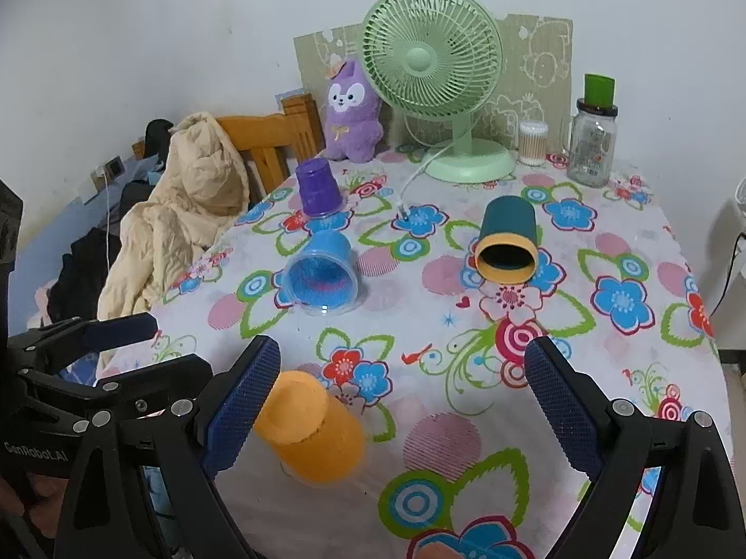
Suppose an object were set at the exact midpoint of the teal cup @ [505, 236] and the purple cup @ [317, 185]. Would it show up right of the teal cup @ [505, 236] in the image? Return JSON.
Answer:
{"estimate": "no"}
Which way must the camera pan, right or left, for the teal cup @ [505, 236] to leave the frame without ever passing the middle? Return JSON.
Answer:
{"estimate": "left"}
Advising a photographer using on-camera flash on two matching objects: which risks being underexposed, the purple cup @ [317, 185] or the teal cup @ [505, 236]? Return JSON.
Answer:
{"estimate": "the purple cup"}
